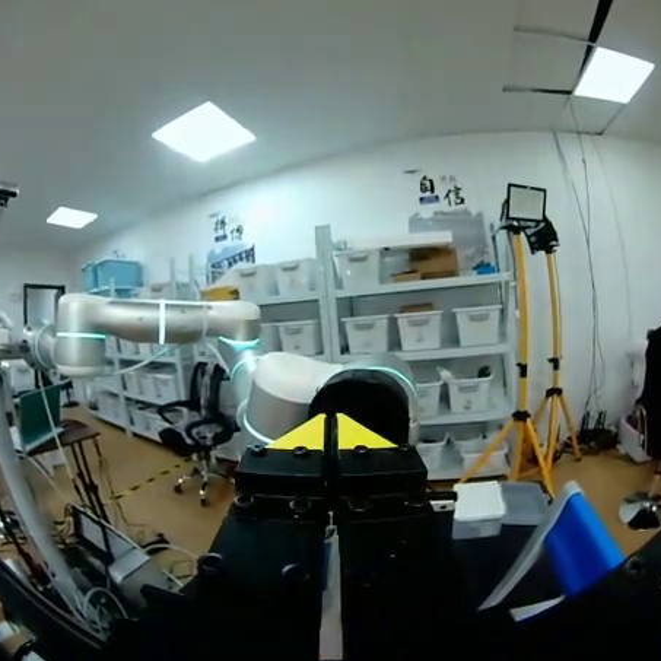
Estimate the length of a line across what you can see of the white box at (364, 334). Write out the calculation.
Actual size ≈ 25.1 cm
Opposite edges: (346, 336), (387, 333)
Size in pixels = √((387 − 346)² + (336 − 333)²) = 41 px
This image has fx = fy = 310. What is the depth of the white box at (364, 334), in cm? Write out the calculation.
Depth = focal length × actual size ÷ size in pixels = 310 × 25.1 ÷ 41 = 189.8 cm
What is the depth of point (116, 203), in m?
2.758
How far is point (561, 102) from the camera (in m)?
1.452
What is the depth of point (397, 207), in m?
2.322
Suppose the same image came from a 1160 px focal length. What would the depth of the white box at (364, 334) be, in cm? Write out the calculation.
Depth = focal length × actual size ÷ size in pixels = 1160 × 25.1 ÷ 41 = 710.1 cm
